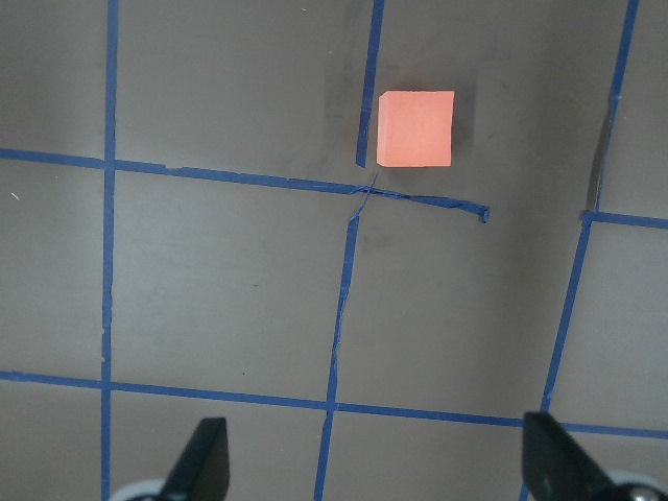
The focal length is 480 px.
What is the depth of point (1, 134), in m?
0.468
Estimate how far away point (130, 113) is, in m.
0.467
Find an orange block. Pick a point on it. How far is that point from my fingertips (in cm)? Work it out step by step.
Where the fingertips would meet: pixel (372, 426), depth ≈ 16.0 cm
Orange block: pixel (413, 117), depth ≈ 41.4 cm
Forward = object depth - fingertip depth = 41.4 - 16.0 = 25.4 cm
Right of the fingertips ≈ 5.5 cm
Down from the fingertips ≈ -17.3 cm
Total distance = sqrt(forward^2 + right^2 + down^2) = sqrt(25.4^2 + 5.5^2 + (-17.3)^2) = 31.2 cm
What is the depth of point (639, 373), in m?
0.531
